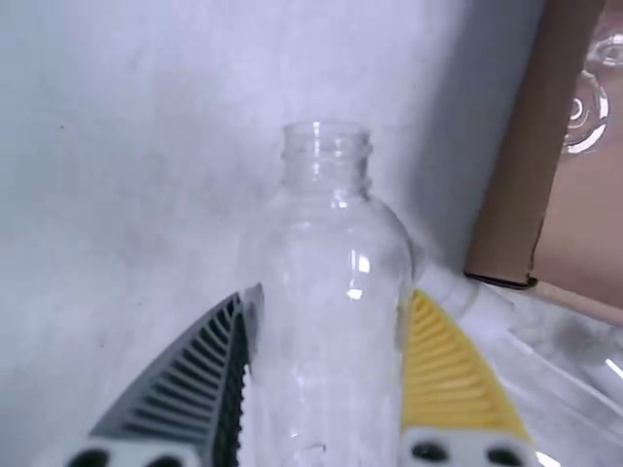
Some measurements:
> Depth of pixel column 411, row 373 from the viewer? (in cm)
Roughly 9.8 centimetres from the viewpoint.
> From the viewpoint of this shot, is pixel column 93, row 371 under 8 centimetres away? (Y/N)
N.
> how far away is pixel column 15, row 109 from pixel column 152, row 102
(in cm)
That's roughly 5.5 centimetres.
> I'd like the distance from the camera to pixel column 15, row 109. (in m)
0.178 metres from the camera.
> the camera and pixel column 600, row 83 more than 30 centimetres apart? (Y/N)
N.
